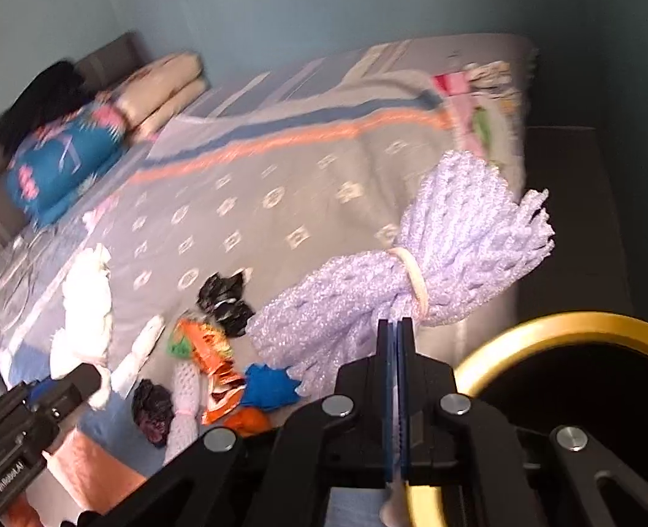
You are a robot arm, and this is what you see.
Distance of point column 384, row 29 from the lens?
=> 1.451 metres
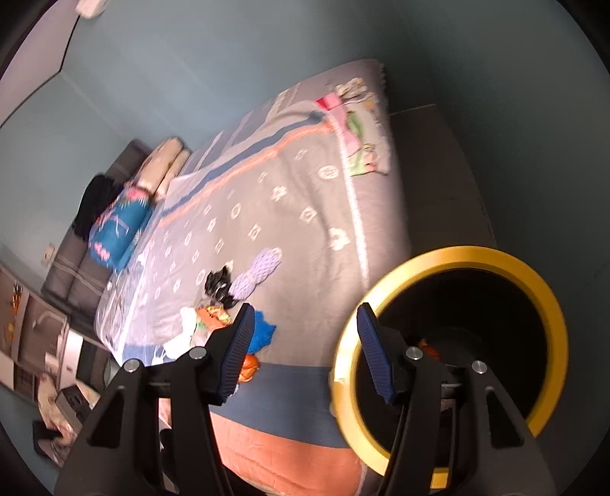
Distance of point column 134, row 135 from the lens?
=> 1.830 metres
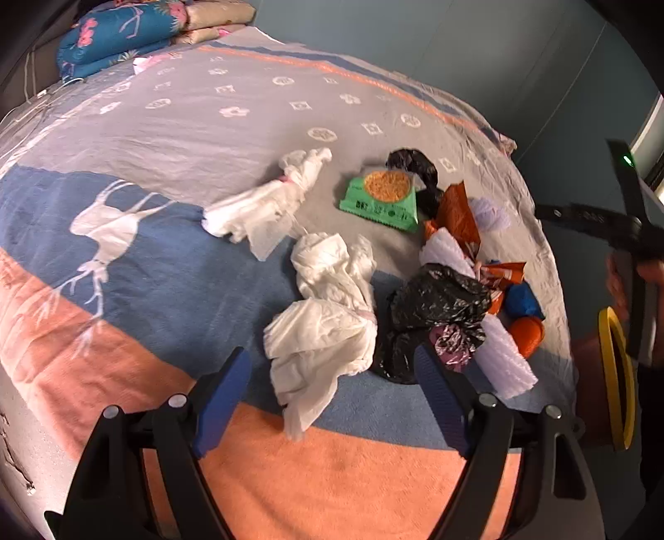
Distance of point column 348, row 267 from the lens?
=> 0.181 metres
